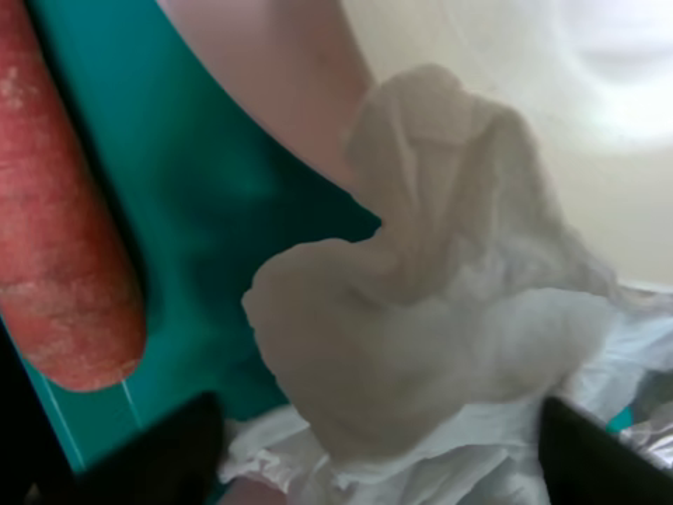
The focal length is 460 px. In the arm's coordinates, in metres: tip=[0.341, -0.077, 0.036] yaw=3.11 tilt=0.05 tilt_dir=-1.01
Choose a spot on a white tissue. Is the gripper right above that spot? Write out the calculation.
White tissue: pixel (439, 321)
Spot straight below the gripper: (378, 415)
Error right in the picture ~ 0.011 m
Error up in the picture ~ 0.025 m
Picture right, in the arm's axes = (cos(yaw), sin(yaw)) = (cos(3.11), sin(3.11)) = (-1.000, 0.032)
Picture up, in the arm's axes = (-sin(yaw), cos(yaw)) = (-0.032, -1.000)
Move = error right * picture right + error up * picture up = 0.011 * (-1.000, 0.032) + 0.025 * (-0.032, -1.000) = (-0.012, -0.025) m
Goal = tip + move = (0.341, -0.077) + (-0.012, -0.025) = (0.329, -0.102) m
Length of the move = sqrt((-0.012)**2 + (-0.025)**2) = 0.028 m
Lined up (within 0.02 m)? 0.028 >= 0.02, so no
